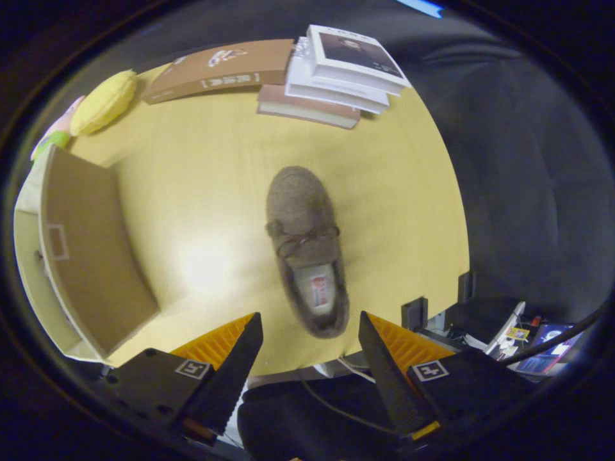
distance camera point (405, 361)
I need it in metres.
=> 0.074
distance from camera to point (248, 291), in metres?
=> 0.263
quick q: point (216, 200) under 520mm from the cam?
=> yes
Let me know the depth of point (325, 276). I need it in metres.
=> 0.237
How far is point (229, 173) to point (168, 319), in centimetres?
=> 26.3
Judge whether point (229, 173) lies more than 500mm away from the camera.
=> no
